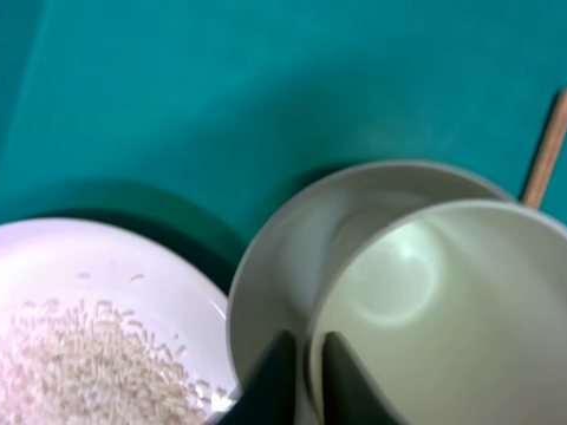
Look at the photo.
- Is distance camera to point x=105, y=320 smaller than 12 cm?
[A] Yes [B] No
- B
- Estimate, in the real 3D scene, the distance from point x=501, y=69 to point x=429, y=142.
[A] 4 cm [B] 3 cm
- A
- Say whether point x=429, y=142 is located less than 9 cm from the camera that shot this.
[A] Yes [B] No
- B
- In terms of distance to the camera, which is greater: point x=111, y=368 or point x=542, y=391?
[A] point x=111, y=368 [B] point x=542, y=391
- A
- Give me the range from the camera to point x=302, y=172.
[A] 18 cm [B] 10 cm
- A
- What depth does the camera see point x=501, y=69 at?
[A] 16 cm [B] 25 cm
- A
